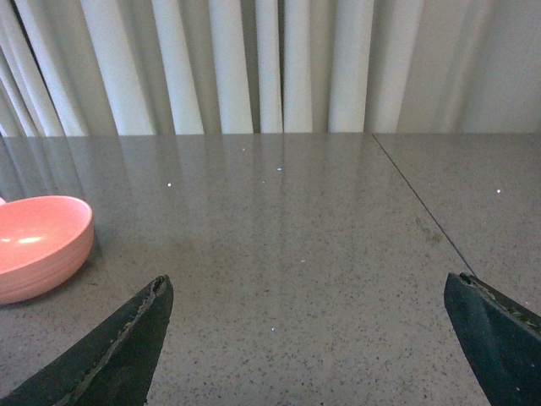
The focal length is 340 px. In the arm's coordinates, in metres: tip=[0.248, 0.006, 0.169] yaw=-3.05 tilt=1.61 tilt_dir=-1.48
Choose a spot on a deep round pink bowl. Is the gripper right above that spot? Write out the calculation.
Deep round pink bowl: pixel (46, 230)
Where the gripper would land: below the image
Gap right in the image ≈ -0.263 m
Gap up in the image ≈ 0.238 m
Image right, in the arm's axes = (cos(yaw), sin(yaw)) = (cos(-3.05), sin(-3.05)) = (-0.996, -0.091)
Image up, in the arm's axes = (-sin(yaw), cos(yaw)) = (0.091, -0.996)
Move = gap right × image right + gap up × image up = -0.263 × (-0.996, -0.091) + 0.238 × (0.091, -0.996) = (0.284, -0.213) m
Goal = tip + move = (0.248, 0.006) + (0.284, -0.213) = (0.532, -0.207) m
Distance to move = √(0.284² + (-0.213)²) = 0.355 m
Lined up (within 0.02 m)? 0.355 ≥ 0.02, so no
